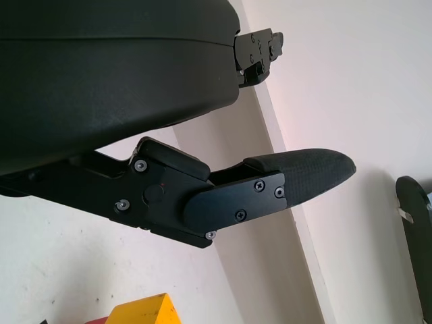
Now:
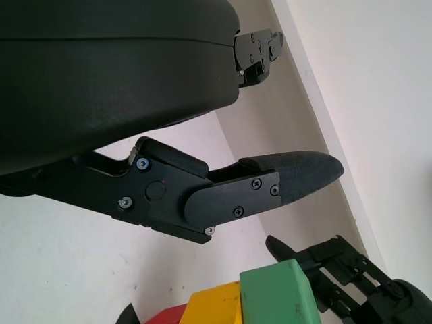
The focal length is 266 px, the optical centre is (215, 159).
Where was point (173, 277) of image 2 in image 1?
[101, 286]
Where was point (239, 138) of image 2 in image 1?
[189, 140]
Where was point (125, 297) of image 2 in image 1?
[38, 313]
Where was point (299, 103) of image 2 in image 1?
[248, 112]
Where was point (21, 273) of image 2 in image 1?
out of view
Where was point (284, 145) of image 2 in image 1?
[232, 151]
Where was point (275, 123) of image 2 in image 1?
[225, 129]
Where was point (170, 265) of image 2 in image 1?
[99, 274]
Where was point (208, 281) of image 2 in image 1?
[142, 287]
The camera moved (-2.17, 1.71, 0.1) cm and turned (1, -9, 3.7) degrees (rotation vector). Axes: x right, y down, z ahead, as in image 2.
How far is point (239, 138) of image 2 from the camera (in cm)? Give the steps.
In image 1: (189, 140)
Lens distortion: small
With the camera's turn undone = (189, 140) rotated by (-1, 9, -3.7) degrees = (230, 145)
Disparity in x = 230 - 239 = -9 px, too small to triangulate
Depth by eye: about 57.8 cm
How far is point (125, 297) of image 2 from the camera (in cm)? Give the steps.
In image 1: (38, 313)
Lens distortion: small
With the camera's turn undone = (38, 313) rotated by (-1, 9, -3.7) degrees = (101, 315)
Disparity in x = 101 - 125 = -24 px
Pixels from centre = 101 - 215 = -114 px
Depth = (focal length * move right - pixels from centre * move ahead) / disparity = (266 * (-2.17) - (-114) * 0.1) / (-24) = (-577.22 - (-11.4)) / (-24) = -565.82 / (-24) = 23.6 cm
